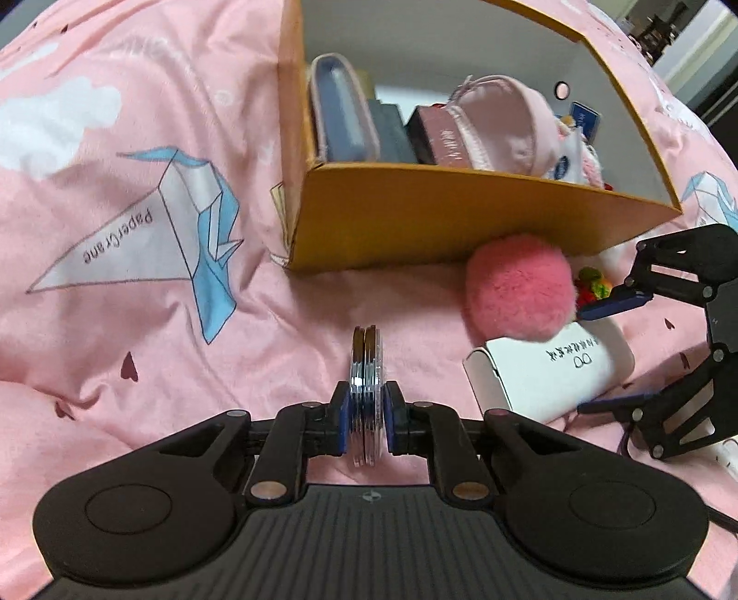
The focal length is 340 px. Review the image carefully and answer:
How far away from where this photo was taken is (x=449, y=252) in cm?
21.6

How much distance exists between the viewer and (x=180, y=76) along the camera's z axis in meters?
0.156

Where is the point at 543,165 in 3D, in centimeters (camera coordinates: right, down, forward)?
(9.2, -7.6, 15.5)

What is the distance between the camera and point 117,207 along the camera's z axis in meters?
0.131

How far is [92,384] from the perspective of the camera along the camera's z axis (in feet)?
0.401

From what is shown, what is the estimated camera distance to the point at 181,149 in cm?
15.9

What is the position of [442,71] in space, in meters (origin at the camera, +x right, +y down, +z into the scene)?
(0.074, -0.245, 0.290)

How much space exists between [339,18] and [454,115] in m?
0.162

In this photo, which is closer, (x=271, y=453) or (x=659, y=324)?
(x=271, y=453)

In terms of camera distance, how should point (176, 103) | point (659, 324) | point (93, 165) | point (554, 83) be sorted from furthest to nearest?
point (554, 83) > point (659, 324) > point (176, 103) > point (93, 165)

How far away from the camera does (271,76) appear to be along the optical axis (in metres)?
0.232

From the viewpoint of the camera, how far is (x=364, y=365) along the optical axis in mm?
138

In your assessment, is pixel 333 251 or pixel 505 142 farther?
pixel 333 251

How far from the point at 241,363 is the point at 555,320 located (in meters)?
0.188

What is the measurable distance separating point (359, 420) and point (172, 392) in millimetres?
101

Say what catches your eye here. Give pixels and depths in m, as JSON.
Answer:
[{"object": "round tin", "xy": [367, 393], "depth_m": 0.128}, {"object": "box", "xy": [461, 217], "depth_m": 0.169}, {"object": "bedspread", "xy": [152, 323], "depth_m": 0.155}]

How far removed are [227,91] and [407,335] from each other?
0.208 meters

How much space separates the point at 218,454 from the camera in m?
0.069
